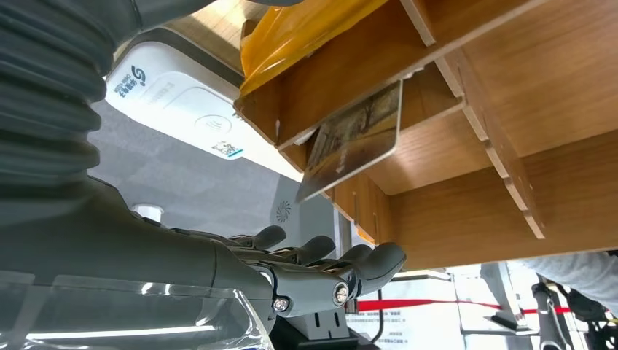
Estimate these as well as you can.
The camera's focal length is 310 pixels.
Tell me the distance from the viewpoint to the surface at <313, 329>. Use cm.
106.6 centimeters, roughly.
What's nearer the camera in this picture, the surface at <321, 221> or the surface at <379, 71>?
Should be the surface at <379, 71>.
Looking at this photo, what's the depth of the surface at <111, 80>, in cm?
It's 20.6 centimeters away.
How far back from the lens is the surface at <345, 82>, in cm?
The depth is 14.4 centimeters.
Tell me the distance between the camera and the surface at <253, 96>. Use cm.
It's 17.0 centimeters away.
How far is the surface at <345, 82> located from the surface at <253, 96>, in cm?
Around 5.3 centimeters, point to point.
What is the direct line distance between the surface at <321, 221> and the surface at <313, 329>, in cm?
roughly 45.2 centimeters
